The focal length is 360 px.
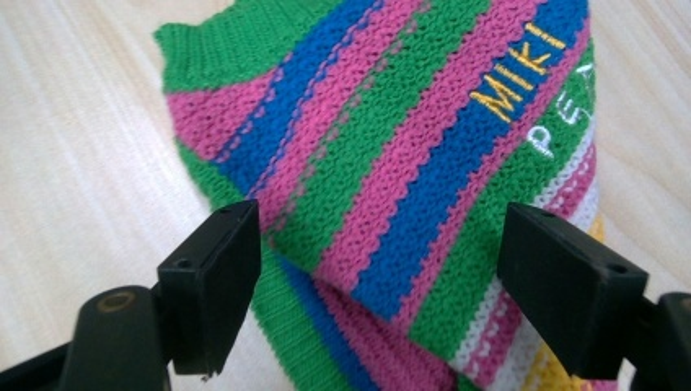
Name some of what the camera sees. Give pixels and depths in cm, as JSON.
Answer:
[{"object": "knit", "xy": [408, 147], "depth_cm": 9.6}]

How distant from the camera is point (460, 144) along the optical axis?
0.313ft

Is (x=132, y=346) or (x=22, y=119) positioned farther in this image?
(x=22, y=119)

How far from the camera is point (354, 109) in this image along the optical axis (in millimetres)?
98

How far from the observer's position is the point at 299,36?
0.344 feet

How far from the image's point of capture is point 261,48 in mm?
108

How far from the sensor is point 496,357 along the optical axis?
9.2 centimetres

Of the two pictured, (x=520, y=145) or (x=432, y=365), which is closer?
(x=520, y=145)

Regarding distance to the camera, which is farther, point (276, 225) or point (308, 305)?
point (308, 305)

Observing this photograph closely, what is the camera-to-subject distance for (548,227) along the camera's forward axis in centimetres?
7.6

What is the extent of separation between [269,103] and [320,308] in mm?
71

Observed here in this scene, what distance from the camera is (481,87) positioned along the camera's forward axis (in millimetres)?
96

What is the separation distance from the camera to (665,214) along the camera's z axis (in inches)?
4.94

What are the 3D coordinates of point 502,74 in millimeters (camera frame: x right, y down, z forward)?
(48, -37, 106)

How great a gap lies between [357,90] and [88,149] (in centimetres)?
10.8

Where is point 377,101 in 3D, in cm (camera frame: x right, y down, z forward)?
(0.9, -2.6, 9.8)

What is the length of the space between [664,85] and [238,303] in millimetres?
165
